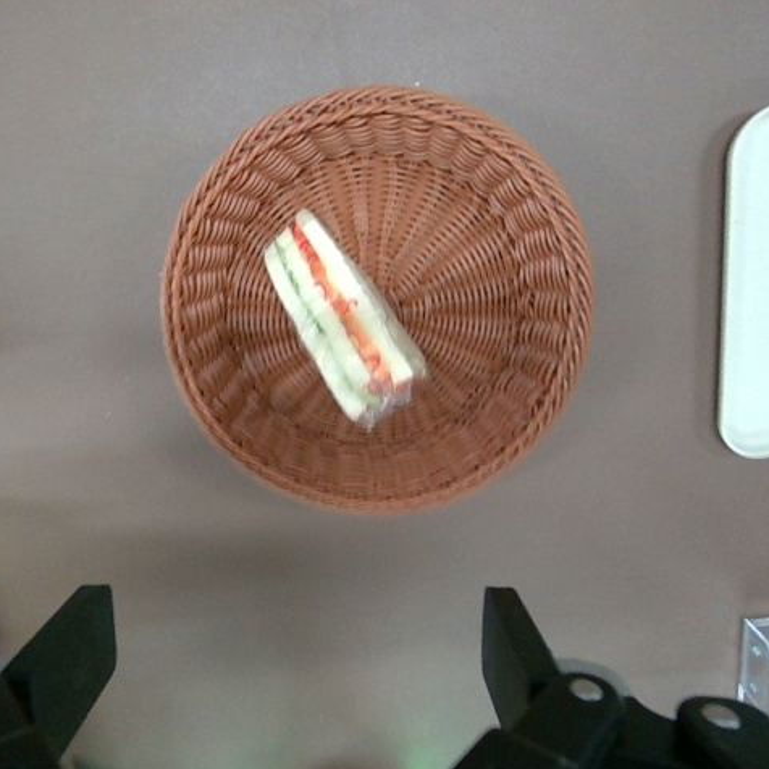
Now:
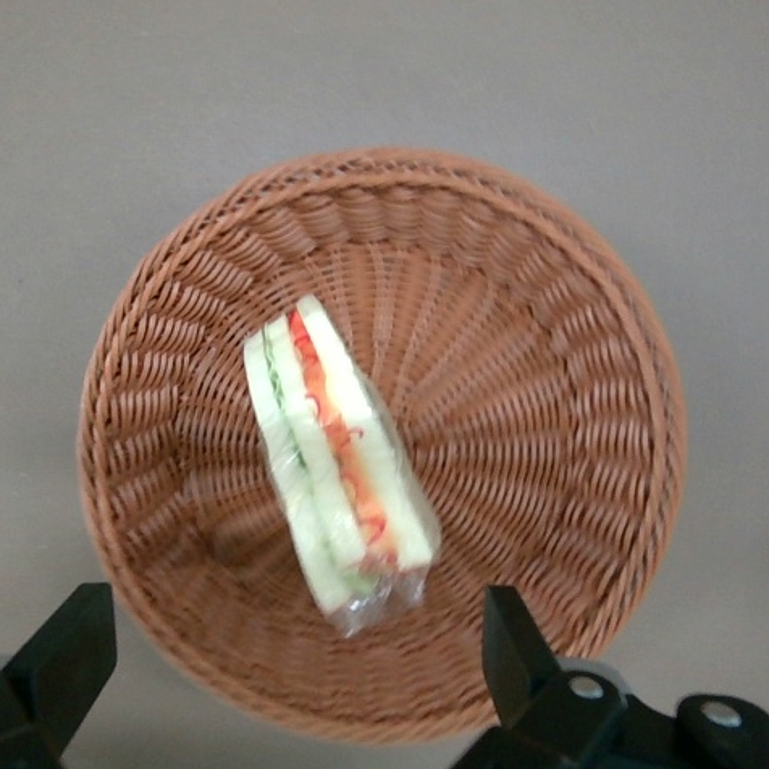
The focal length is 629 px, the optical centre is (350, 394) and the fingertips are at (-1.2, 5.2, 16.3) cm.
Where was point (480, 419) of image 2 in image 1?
[445, 275]
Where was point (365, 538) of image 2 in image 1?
[369, 369]
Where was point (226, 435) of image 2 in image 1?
[265, 322]
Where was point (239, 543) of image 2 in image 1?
[290, 397]
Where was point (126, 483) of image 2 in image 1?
[204, 368]
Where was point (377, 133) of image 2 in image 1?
[330, 66]
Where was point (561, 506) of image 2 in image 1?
[516, 328]
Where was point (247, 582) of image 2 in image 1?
[301, 423]
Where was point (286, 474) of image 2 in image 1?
[311, 338]
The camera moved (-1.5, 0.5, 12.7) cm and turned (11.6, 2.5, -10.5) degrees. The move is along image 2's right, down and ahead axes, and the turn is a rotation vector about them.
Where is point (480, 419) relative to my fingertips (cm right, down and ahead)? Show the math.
In image 1: (445, 275)
Lens distortion: small
Without the rotation = (445, 275) rotated by (-11.6, -2.5, 10.5) degrees = (424, 420)
Disparity in x = 424 - 480 = -56 px
Pixels from centre = 424 - 350 = 74 px
Depth = (focal length · move right - pixels from centre · move ahead) / disparity = (629 · (-1.5) - 74 · 12.7) / (-56) = (-943.5 - 939.8) / (-56) = -1883.3 / (-56) = 33.6 cm
Right of the camera = (x - centre x) · depth / focal length = (480 - 350) · 33.6 / 629 = 6.9 cm
Down from the camera = (y - centre y) · depth / focal length = (419 - 394) · 33.6 / 629 = 1.3 cm
From the fingertips = (right, down, depth) - fingertips = (6.9, 1.3, 33.6) - (-1.2, 5.2, 16.3) = (8.1, -3.9, 17.3) cm
If I closed now, would that point be between the fingertips? no
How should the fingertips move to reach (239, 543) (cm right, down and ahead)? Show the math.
In image 1: (290, 397)
Lens distortion: small, but the parallax is too slight for a reliable depth
Depth ≈ 34.8 cm
Right of the camera = (x - centre x) · depth / focal length = (239 - 350) · 34.8 / 629 = -6.1 cm
Down from the camera = (y - centre y) · depth / focal length = (543 - 394) · 34.8 / 629 = 8.2 cm
From the fingertips = (right, down, depth) - fingertips = (-6.1, 8.2, 34.8) - (-1.2, 5.2, 16.3) = (-4.9, 3.0, 18.5) cm
If I closed now, would that point be between the fingertips? no
